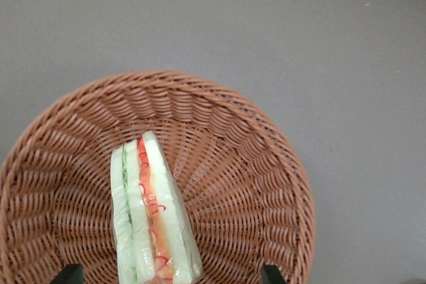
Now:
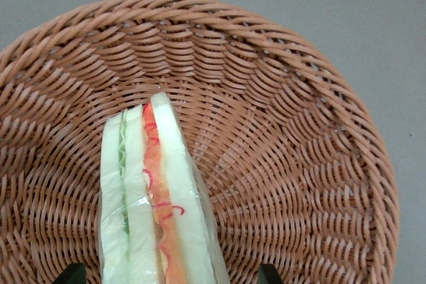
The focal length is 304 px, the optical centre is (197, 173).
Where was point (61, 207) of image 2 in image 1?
[80, 214]
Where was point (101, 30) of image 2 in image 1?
[108, 94]
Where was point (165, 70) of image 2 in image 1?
[151, 114]
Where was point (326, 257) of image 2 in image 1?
[273, 241]
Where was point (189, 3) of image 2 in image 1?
[165, 75]
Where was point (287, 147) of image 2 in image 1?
[241, 164]
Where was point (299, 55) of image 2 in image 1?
[239, 104]
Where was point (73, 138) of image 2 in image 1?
[89, 164]
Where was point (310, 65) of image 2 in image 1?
[247, 110]
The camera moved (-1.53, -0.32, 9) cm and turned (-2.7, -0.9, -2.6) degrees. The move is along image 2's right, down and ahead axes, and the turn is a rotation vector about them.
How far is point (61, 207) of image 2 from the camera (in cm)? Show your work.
Same point in image 1: (80, 214)
Lens distortion: small
With the camera's turn undone = (80, 214) rotated by (2.7, 0.9, 2.6) degrees = (85, 194)
Shift in x = 85 - 61 = 24 px
Pixels from centre = 85 - 197 = -112 px
Depth = (focal length · move right - pixels from centre · move ahead) / shift = (304 · (-1.53) - (-112) · 9) / 24 = (-465.12 - (-1008)) / 24 = 542.88 / 24 = 22.6 cm
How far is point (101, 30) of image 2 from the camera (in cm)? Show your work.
Same point in image 1: (108, 94)
Lens distortion: small
With the camera's turn undone = (108, 94) rotated by (2.7, 0.9, 2.6) degrees = (116, 75)
Shift in y = 75 - 30 = 45 px
Pixels from centre = 75 - 173 = -98 px
Depth = (focal length · move down - pixels from centre · move ahead) / shift = (304 · (-0.32) - (-98) · 9) / 45 = (-97.28 - (-882)) / 45 = 784.72 / 45 = 17.4 cm
